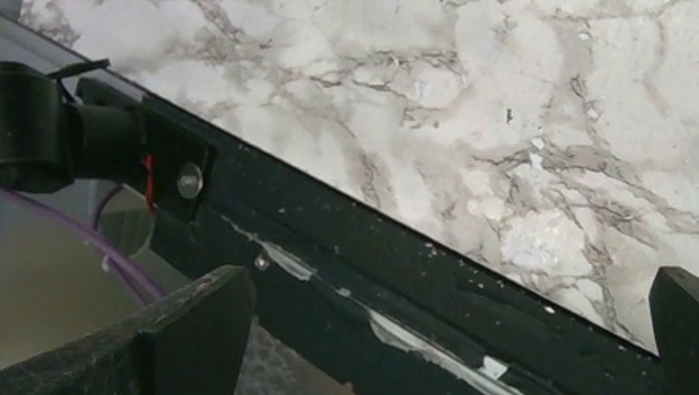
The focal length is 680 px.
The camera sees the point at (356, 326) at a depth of 484 mm.
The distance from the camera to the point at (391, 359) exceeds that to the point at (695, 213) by 130 mm.
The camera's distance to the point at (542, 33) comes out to 391 mm.
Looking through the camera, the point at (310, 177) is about 516 mm away.
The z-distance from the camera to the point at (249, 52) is 554 mm.
